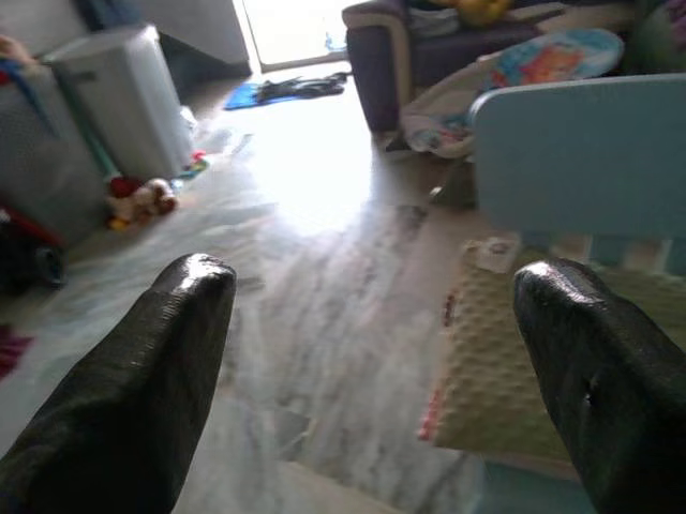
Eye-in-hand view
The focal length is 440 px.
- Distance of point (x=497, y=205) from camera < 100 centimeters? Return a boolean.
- true
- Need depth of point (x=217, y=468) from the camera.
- 90 centimeters
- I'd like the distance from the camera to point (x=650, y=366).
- 6 centimeters
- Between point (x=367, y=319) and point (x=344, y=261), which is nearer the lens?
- point (x=367, y=319)
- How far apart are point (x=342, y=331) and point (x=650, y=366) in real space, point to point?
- 107 centimeters
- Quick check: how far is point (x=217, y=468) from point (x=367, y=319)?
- 48 centimeters
